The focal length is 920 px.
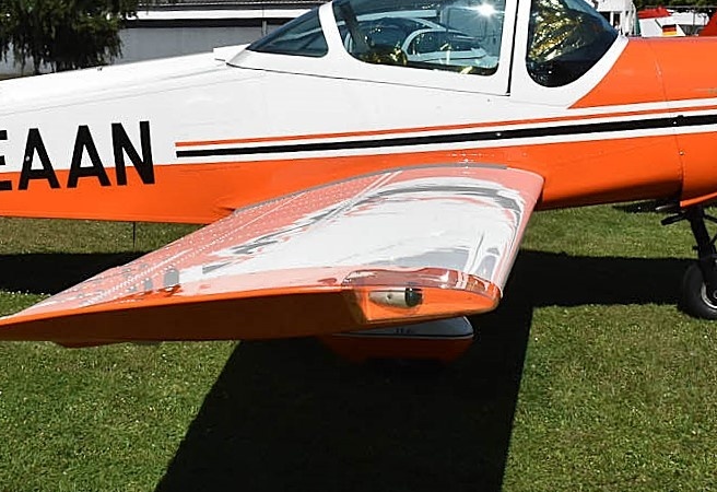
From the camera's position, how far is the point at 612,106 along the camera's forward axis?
5.27 meters

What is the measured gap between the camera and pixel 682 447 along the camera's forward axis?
4.40m

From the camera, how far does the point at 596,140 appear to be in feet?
17.4

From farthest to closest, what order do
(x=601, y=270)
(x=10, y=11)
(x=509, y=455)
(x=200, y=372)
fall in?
(x=10, y=11), (x=601, y=270), (x=200, y=372), (x=509, y=455)

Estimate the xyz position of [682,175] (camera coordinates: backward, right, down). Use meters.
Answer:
(-5.44, 1.82, -0.41)

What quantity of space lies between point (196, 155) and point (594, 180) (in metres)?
2.32

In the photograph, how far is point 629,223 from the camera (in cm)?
908

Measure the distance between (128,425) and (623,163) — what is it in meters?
3.06

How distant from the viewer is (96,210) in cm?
559

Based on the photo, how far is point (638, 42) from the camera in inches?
220

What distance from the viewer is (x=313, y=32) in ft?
17.8

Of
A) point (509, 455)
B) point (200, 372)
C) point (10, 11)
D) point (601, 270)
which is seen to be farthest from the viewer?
point (10, 11)

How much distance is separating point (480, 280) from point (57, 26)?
10.8 m

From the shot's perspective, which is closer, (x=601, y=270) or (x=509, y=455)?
(x=509, y=455)

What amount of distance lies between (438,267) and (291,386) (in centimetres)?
237

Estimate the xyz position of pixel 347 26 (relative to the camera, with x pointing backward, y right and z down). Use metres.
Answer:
(-5.35, -0.07, -1.29)

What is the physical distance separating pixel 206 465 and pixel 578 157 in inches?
106

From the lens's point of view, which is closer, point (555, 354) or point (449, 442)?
point (449, 442)

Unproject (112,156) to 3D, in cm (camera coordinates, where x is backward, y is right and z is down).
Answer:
(-549, -152, -55)

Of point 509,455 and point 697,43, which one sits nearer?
point 509,455

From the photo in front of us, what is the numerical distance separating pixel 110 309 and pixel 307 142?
3.11m

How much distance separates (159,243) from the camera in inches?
313

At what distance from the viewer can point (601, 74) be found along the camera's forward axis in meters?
5.29
